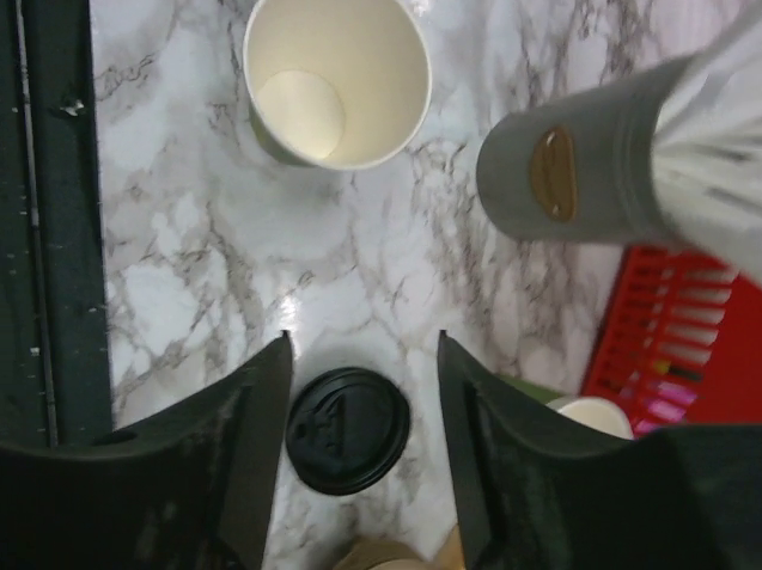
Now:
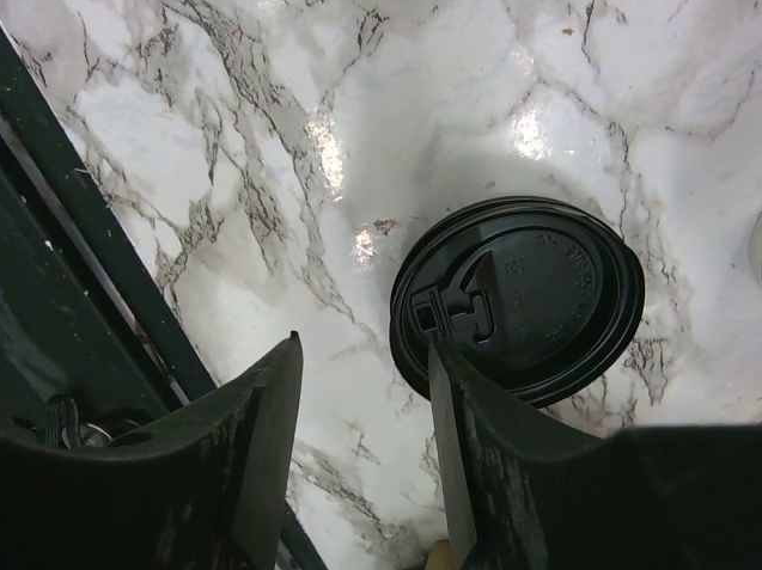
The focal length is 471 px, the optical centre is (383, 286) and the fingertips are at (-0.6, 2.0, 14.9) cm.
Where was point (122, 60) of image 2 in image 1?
[169, 257]
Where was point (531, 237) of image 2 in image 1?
[363, 389]
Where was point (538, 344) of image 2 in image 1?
[358, 453]
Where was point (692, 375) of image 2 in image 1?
[428, 484]
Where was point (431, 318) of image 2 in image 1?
[304, 431]
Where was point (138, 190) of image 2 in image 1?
[137, 327]
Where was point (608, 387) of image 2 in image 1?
[388, 492]
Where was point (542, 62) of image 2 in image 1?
[375, 310]
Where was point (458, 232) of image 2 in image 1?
[335, 379]
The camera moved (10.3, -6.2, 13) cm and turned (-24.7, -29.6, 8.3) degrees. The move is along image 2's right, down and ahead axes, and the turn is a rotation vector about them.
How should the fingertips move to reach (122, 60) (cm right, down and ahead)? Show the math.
Same point in image 1: (169, 257)
Lens distortion: small
Corrected for the turn = (169, 257) rotated by (24.7, 29.6, -8.3) degrees = (402, 59)
Shift in x = 402 - 122 = 280 px
Pixels from centre = 402 - 383 = 19 px
Depth = (focal length × move right - pixels from centre × move ahead) / shift = (471 × 10.3 - 19 × 13) / 280 = (4851.3 - 247) / 280 = 4604.3 / 280 = 16.4 cm
Right of the camera ≈ -9.2 cm
Down from the camera ≈ -8.0 cm
Offset = (right, down, depth) - fingertips = (-9.2, -8.0, 16.4) - (-0.6, 2.0, 14.9) = (-8.6, -10.0, 1.5) cm
Would the fingertips close on that exact spot? no
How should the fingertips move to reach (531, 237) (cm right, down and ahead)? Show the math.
Same point in image 1: (363, 389)
Lens distortion: small
Corrected for the turn = (363, 389) rotated by (24.7, 29.6, -8.3) degrees = (630, 160)
Shift in x = 630 - 531 = 99 px
Pixels from centre = 630 - 383 = 247 px
Depth = (focal length × move right - pixels from centre × move ahead) / shift = (471 × 10.3 - 247 × 13) / 99 = (4851.3 - 3211) / 99 = 1640.3 / 99 = 16.6 cm
Right of the camera = (x - centre x) × depth / focal length = (531 - 383) × 16.6 / 471 = 5.2 cm
Down from the camera = (y - centre y) × depth / focal length = (237 - 286) × 16.6 / 471 = -1.7 cm
Offset = (right, down, depth) - fingertips = (5.2, -1.7, 16.6) - (-0.6, 2.0, 14.9) = (5.8, -3.7, 1.7) cm
Would the fingertips close on that exact spot? no
